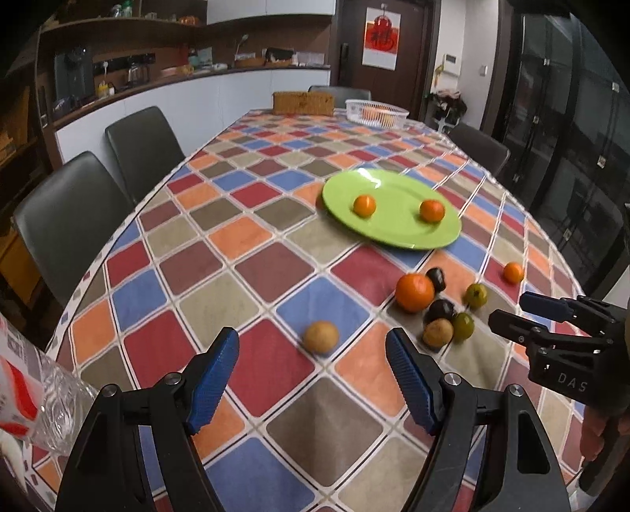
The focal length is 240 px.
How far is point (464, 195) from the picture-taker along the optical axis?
0.44 metres

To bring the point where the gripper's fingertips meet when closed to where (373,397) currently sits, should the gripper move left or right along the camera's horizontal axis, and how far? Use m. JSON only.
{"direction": "right", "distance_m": 0.049}

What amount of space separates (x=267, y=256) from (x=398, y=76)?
253.6cm

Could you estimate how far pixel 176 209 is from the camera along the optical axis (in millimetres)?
345

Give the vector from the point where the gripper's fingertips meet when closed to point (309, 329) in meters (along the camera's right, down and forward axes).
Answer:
(-0.002, 0.016, 0.063)

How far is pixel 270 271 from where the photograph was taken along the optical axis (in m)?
0.26

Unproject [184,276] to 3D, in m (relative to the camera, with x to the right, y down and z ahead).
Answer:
(-0.146, 0.010, 0.250)

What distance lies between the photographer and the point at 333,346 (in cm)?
19.0

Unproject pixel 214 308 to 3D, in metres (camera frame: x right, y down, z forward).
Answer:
(-0.096, 0.040, 0.224)

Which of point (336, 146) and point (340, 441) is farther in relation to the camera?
point (336, 146)

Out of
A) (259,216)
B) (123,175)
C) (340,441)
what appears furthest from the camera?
(123,175)

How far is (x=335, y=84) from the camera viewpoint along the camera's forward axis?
68.65 inches

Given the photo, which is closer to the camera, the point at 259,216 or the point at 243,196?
the point at 259,216

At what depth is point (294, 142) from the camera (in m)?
0.57

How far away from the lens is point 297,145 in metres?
0.56

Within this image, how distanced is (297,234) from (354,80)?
2364 mm

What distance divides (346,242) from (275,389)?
0.19 metres

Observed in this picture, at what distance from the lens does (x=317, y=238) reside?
0.993 feet

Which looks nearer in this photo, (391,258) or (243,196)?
(391,258)

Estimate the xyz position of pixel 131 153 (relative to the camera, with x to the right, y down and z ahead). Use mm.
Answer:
(-715, -452, 679)

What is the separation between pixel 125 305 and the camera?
215mm

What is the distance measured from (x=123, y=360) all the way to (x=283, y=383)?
162mm

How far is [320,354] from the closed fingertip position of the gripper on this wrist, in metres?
0.08

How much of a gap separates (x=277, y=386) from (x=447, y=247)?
0.940ft

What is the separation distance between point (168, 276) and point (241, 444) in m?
0.20

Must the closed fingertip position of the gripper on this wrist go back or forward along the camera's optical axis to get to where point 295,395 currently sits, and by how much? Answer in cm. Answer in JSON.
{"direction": "forward", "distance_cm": 4.2}

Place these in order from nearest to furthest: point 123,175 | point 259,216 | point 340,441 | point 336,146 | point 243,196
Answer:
point 340,441
point 259,216
point 243,196
point 336,146
point 123,175
